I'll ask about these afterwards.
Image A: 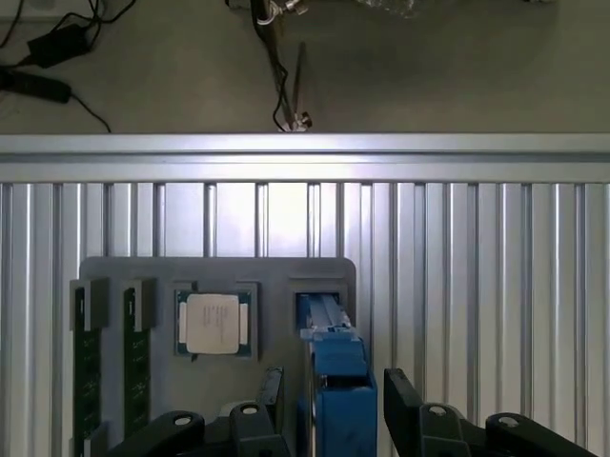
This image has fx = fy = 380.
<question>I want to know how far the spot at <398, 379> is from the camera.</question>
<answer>13.4 cm</answer>
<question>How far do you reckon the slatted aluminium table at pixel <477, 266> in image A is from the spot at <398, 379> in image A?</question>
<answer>17.6 cm</answer>
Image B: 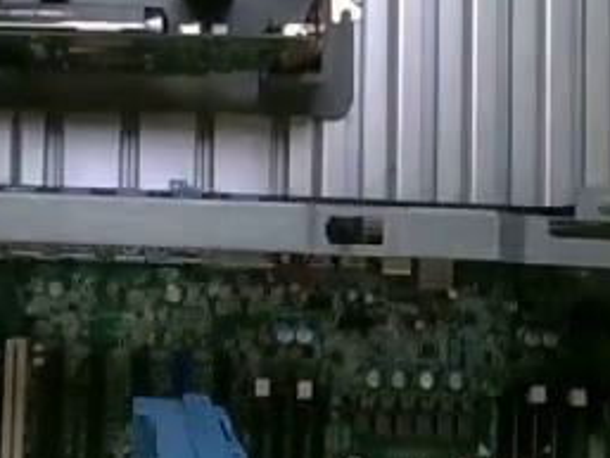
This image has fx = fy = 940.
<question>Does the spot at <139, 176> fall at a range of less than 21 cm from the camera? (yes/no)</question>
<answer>no</answer>
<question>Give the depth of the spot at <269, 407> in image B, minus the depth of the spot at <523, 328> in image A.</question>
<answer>19.2 cm</answer>
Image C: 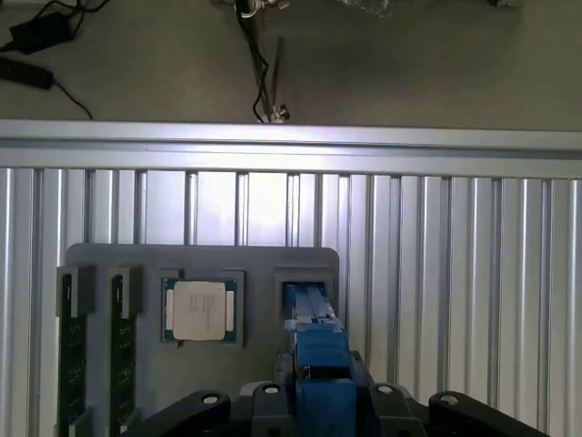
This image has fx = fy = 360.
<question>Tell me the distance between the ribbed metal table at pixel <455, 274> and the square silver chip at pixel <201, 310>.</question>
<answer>19.3 cm</answer>
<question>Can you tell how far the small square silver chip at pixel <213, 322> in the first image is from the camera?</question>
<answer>25.9 cm</answer>
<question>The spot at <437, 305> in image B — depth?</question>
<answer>48.9 cm</answer>
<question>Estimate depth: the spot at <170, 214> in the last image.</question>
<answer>27.4 cm</answer>
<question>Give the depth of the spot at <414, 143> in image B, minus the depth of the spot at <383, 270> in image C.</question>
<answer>23.0 cm</answer>
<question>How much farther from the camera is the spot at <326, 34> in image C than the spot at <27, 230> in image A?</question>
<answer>84.5 cm</answer>
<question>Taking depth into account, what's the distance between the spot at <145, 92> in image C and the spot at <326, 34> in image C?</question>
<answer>60.1 cm</answer>
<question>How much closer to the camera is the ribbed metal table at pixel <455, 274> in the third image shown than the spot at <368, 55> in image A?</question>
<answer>85.6 cm</answer>
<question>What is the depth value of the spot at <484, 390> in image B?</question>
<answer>49.2 cm</answer>
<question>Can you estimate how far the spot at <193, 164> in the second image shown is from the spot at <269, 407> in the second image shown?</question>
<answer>12.9 cm</answer>
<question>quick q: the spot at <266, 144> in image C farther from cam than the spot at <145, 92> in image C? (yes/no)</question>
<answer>no</answer>
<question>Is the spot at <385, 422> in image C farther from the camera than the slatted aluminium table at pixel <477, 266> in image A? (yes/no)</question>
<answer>no</answer>
